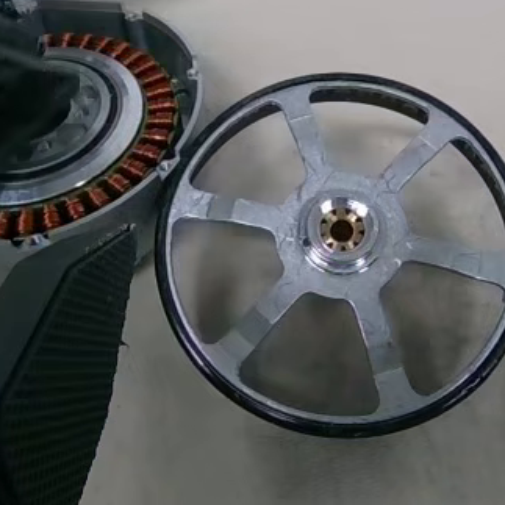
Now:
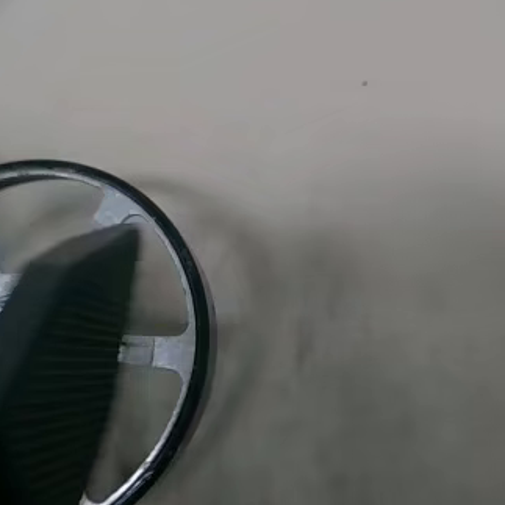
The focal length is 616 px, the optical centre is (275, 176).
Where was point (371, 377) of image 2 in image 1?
out of view
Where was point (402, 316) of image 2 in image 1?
out of view
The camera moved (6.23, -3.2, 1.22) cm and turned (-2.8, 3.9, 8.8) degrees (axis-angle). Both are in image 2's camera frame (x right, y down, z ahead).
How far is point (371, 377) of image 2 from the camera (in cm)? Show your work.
Same point in image 1: out of view, so can't triangulate
Estimated depth ≈ 14.1 cm
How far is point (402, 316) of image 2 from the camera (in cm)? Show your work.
Same point in image 1: out of view, so can't triangulate
Estimated depth ≈ 14.7 cm
